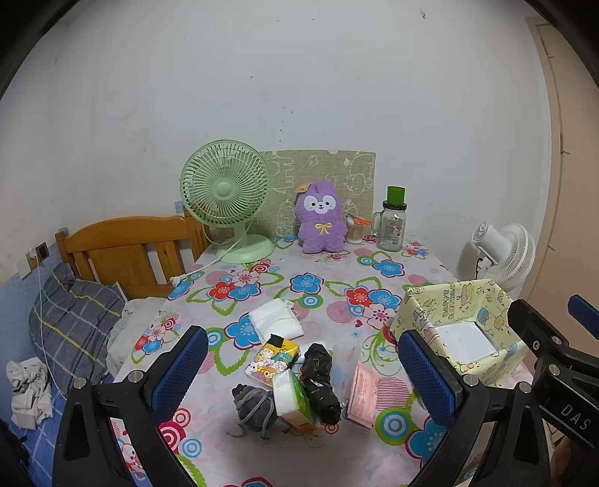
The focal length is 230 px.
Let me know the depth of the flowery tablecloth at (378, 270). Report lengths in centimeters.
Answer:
55.6 cm
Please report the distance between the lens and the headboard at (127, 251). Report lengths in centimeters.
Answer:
73.7 cm
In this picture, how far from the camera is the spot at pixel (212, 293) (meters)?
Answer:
0.481 m
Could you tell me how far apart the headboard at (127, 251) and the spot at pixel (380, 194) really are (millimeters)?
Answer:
985 mm
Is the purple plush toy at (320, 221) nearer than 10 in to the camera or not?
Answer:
No
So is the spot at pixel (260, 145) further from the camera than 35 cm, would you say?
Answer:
Yes
